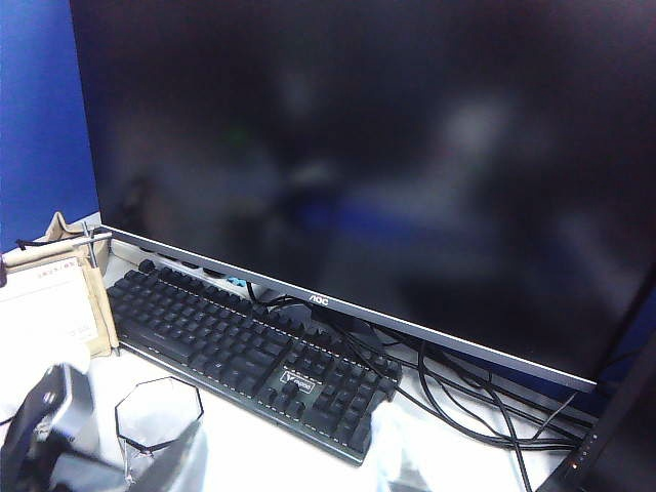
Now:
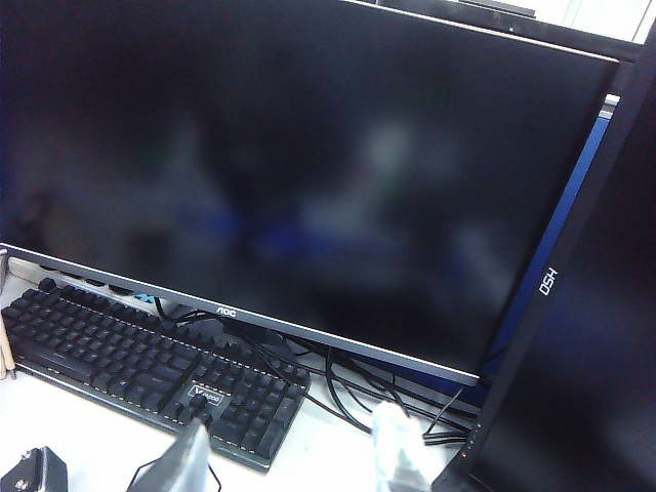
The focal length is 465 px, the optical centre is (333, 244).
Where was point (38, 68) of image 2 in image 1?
[140, 53]
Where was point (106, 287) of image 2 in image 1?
[200, 270]
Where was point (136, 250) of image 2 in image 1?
[232, 236]
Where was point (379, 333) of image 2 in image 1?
[482, 330]
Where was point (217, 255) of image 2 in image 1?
[311, 243]
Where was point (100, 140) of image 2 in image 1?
[199, 126]
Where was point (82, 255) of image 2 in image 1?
[178, 238]
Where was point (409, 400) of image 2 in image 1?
[507, 400]
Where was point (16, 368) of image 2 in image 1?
[120, 346]
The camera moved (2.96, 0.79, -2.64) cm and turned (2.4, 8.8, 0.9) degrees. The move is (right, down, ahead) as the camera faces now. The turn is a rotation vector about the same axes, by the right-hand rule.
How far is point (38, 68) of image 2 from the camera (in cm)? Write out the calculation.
Same point in image 1: (140, 53)
Lens distortion: small
Without the rotation = (140, 53) rotated by (-2.4, -8.8, -0.9) degrees = (51, 65)
Shift in x = 51 - 38 = 13 px
Pixels from centre = 51 - 333 = -282 px
Depth = (focal length · move right - pixels from centre · move ahead) / shift = (465 · 2.96 - (-282) · (-2.64)) / 13 = (1376.4 - 744.48) / 13 = 631.92 / 13 = 48.6 cm
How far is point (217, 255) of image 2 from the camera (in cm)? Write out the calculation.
Same point in image 1: (311, 243)
Lens distortion: small
Without the rotation = (311, 243) rotated by (-2.4, -8.8, -0.9) degrees = (238, 264)
Shift in x = 238 - 217 = 21 px
Pixels from centre = 238 - 333 = -95 px
Depth = (focal length · move right - pixels from centre · move ahead) / shift = (465 · 2.96 - (-95) · (-2.64)) / 21 = (1376.4 - 250.8) / 21 = 1125.6 / 21 = 53.6 cm
